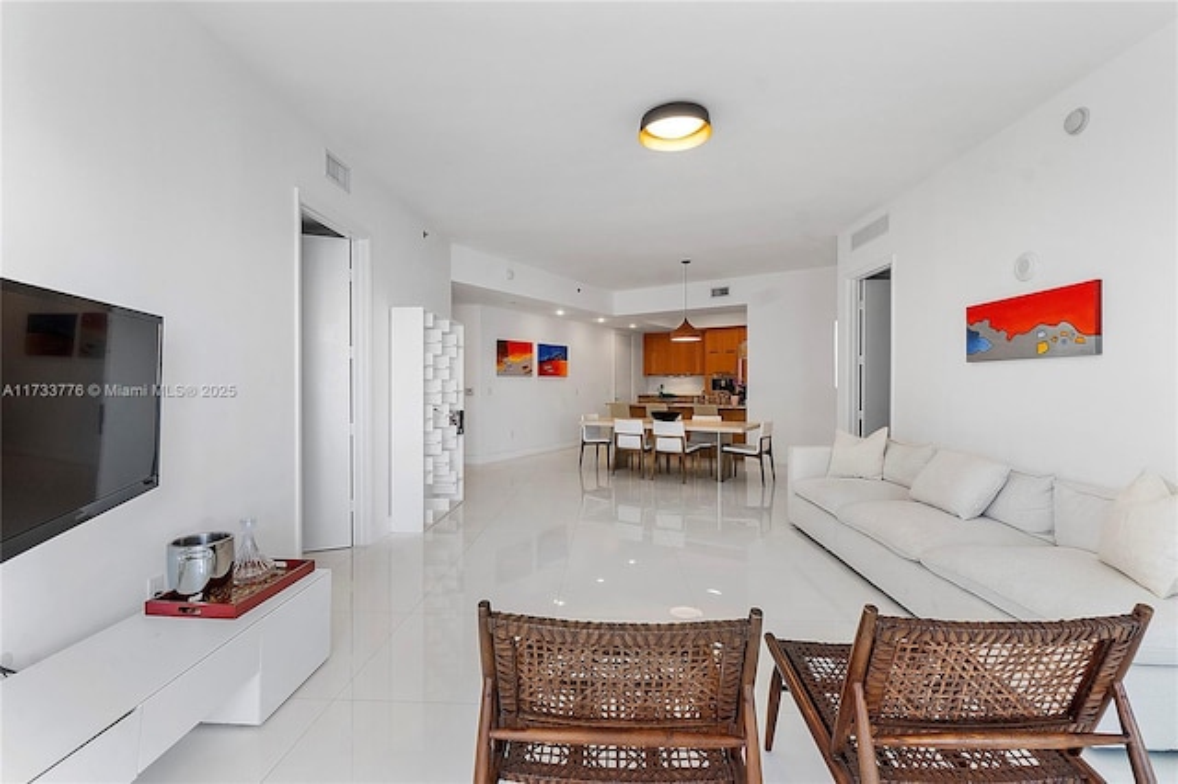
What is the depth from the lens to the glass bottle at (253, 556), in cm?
216.8
